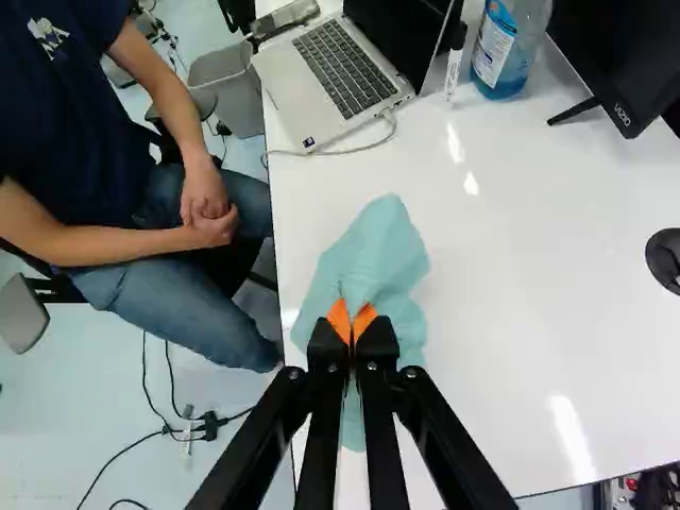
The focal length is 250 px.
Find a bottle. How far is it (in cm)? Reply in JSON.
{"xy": [513, 27], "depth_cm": 31.4}
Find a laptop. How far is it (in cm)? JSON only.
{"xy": [359, 63], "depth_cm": 46.6}
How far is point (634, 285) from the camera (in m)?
0.290
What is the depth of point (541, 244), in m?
0.322
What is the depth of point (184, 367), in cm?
119.3
